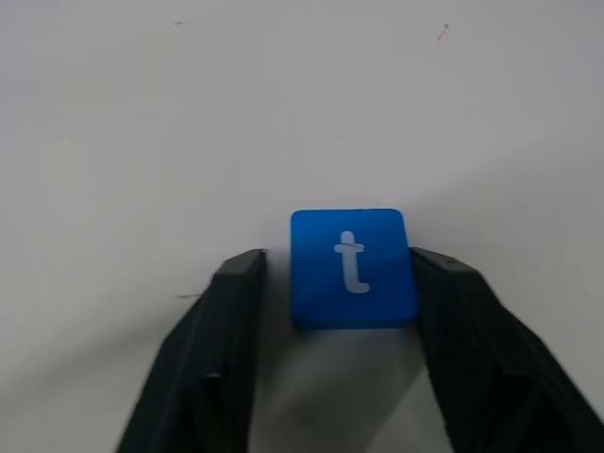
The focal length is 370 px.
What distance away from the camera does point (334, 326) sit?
91 millimetres

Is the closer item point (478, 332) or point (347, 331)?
point (478, 332)

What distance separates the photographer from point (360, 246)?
97 millimetres

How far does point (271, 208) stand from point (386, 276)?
0.040m

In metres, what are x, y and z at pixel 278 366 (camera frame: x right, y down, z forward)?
(-0.005, 0.035, 0.092)

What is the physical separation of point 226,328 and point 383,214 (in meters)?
0.056

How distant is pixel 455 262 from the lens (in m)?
0.085

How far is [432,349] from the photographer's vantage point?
3.17 inches

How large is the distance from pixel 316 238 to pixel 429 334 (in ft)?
0.119

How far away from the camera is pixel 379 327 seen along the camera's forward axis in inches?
3.66

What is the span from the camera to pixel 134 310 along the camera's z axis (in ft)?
0.325

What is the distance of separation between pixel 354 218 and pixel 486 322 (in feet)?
0.147

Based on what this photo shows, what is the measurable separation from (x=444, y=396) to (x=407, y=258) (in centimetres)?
3.4

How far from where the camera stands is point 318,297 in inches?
3.58

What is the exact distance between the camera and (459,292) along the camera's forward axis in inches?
2.82

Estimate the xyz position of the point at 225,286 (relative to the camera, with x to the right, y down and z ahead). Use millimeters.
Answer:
(-15, 12, 75)

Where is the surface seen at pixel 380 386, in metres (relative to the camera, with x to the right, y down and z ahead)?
(0.020, 0.039, 0.090)

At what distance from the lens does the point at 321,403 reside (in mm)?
88

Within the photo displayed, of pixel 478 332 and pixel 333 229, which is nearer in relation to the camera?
pixel 478 332
